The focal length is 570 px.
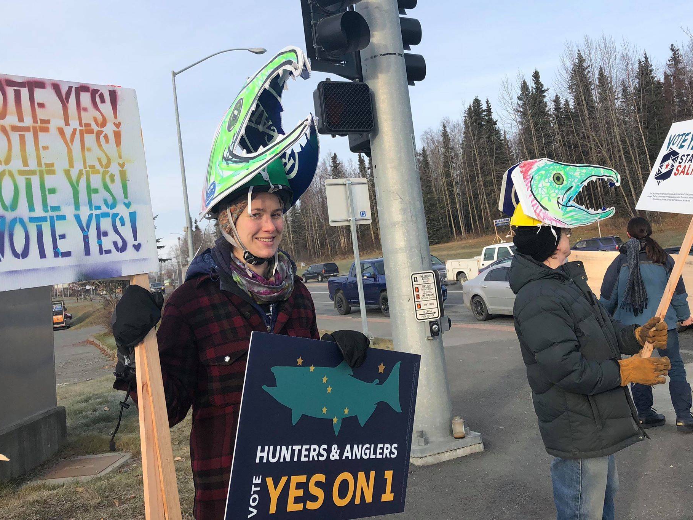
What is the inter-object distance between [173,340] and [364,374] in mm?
682

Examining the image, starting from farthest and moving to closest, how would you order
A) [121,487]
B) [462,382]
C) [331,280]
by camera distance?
[331,280] → [462,382] → [121,487]

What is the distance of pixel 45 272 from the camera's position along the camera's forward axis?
181 cm

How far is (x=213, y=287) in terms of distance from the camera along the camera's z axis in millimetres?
2093

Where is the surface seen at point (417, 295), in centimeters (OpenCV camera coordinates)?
(63, 32, 502)

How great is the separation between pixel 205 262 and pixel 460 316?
1415 cm

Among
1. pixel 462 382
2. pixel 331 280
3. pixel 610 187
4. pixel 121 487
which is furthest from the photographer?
pixel 331 280

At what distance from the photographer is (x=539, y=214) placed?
114 inches

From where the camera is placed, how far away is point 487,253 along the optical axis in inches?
949

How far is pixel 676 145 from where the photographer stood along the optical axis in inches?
149

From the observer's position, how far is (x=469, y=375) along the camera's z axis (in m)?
8.01

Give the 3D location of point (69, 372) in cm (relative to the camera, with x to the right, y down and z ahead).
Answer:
(-720, 293, 1470)

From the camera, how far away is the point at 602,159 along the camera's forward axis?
158 feet

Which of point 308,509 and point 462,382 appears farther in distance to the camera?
point 462,382

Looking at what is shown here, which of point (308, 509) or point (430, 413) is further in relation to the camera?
point (430, 413)

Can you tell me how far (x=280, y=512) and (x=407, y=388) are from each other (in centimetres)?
65

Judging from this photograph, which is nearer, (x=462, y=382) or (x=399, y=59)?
(x=399, y=59)

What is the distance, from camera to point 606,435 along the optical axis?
263 cm

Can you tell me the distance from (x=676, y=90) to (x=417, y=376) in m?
58.7

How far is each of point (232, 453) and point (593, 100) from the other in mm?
52271

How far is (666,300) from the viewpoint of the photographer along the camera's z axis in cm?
314

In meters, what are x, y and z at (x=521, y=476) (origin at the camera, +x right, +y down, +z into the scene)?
(1.38, 1.71, 4.47)

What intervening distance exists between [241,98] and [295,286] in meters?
0.78
